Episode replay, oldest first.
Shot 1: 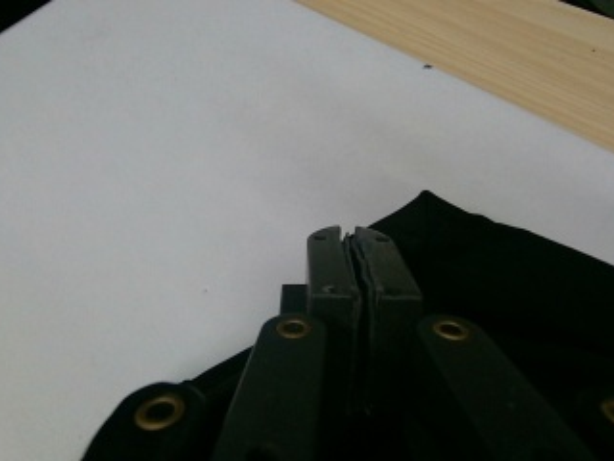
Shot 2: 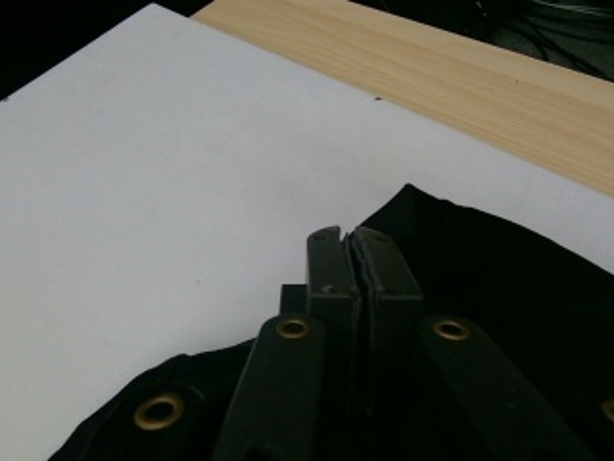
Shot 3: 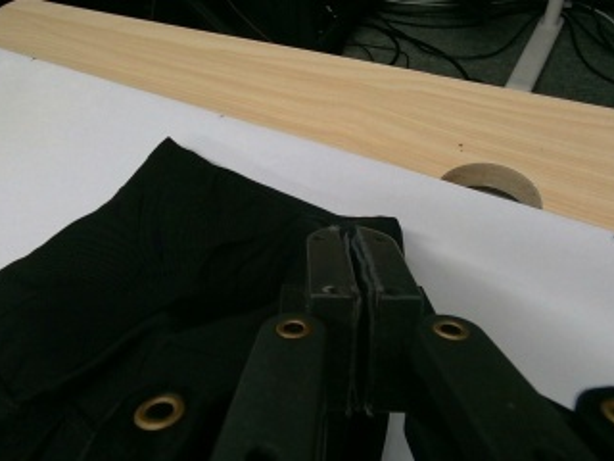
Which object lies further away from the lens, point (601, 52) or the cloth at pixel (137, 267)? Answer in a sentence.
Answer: Of point (601, 52) and the cloth at pixel (137, 267), the one sitting further away is point (601, 52).
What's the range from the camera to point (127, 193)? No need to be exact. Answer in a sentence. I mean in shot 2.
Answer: The distance from the camera to point (127, 193) is 0.20 m.
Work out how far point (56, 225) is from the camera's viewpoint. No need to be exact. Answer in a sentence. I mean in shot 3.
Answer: Seen from the camera, point (56, 225) lies at a depth of 0.22 m.
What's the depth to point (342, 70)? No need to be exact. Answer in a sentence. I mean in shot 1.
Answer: Looking through the camera, point (342, 70) is about 0.18 m away.
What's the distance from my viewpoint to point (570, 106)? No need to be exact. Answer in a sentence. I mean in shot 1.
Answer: Judging by eye, point (570, 106) is 0.18 m from the camera.
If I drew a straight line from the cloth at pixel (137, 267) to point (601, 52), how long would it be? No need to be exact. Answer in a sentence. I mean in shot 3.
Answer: The 3D distance between the cloth at pixel (137, 267) and point (601, 52) comes to 1.44 m.
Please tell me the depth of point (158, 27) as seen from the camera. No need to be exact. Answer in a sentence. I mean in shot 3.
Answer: In camera coordinates, point (158, 27) has a depth of 0.37 m.
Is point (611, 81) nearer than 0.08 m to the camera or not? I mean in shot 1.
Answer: No
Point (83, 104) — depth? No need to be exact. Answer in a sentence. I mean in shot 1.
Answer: Point (83, 104) is at a depth of 0.19 m.
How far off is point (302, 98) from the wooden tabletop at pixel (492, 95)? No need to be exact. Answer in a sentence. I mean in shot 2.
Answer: The distance from the wooden tabletop at pixel (492, 95) to point (302, 98) is 0.11 m.
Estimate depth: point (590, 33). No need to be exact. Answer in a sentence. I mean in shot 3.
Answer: From the lens, point (590, 33) is about 1.22 m away.
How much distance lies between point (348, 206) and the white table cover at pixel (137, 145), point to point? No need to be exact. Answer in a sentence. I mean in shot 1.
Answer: The distance of point (348, 206) from the white table cover at pixel (137, 145) is about 0.09 m.
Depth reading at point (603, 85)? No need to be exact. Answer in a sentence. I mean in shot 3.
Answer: The camera is separated from point (603, 85) by 1.11 m.
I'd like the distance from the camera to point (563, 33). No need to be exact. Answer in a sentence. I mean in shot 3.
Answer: The depth at point (563, 33) is 1.25 m.
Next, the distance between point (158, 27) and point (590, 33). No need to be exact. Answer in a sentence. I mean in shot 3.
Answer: Going straight from point (158, 27) to point (590, 33) covers 1.35 m.
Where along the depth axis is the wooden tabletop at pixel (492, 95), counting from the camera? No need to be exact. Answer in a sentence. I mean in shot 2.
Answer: The depth at the wooden tabletop at pixel (492, 95) is 0.24 m.
